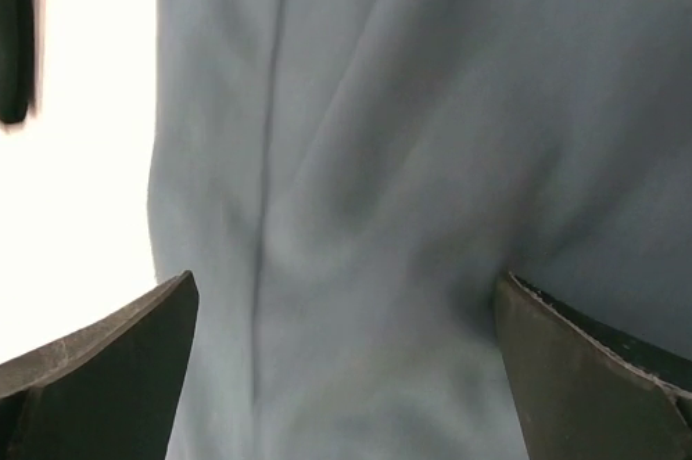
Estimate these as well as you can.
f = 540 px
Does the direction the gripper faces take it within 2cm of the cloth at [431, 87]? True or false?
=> false
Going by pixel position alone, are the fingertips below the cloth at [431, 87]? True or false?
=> True.
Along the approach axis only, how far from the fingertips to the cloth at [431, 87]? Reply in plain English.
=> The approach-axis offset between the TCP and the cloth at [431, 87] is 56mm.
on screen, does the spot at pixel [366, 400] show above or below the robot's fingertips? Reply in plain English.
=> In the photo, the spot at pixel [366, 400] is below the robot's fingertips.
